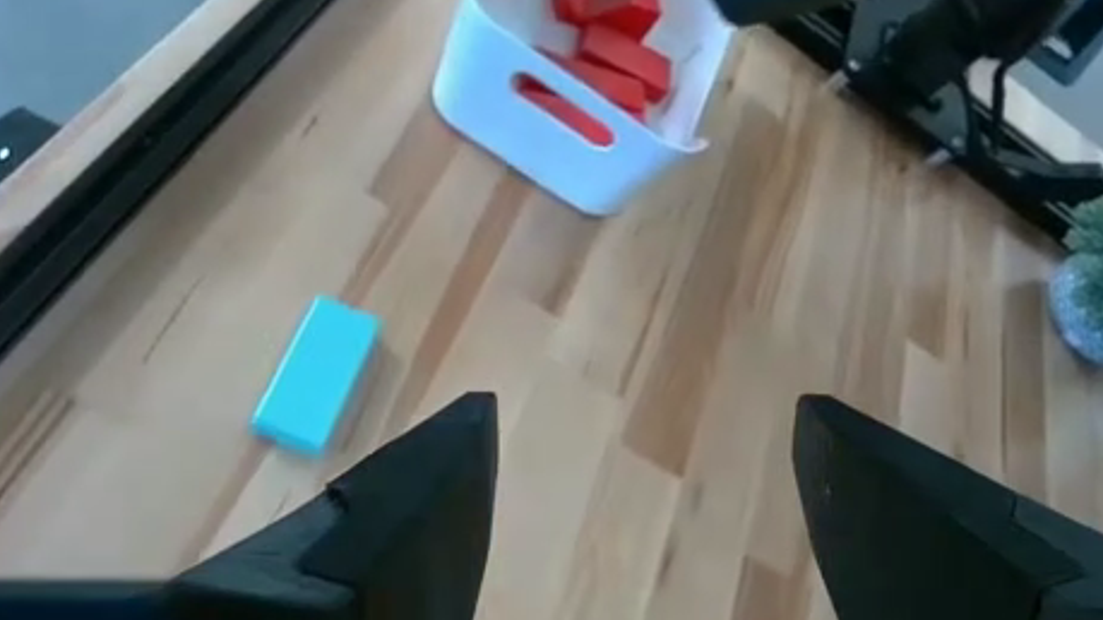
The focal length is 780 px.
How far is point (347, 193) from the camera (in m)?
0.37
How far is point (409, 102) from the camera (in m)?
0.41
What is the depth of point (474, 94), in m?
0.39
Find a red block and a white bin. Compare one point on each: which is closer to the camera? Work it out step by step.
Red block: at (609, 46), depth ≈ 47.8 cm
White bin: at (613, 171), depth ≈ 39.7 cm
Comparison: 39.7 < 47.8
Answer: white bin
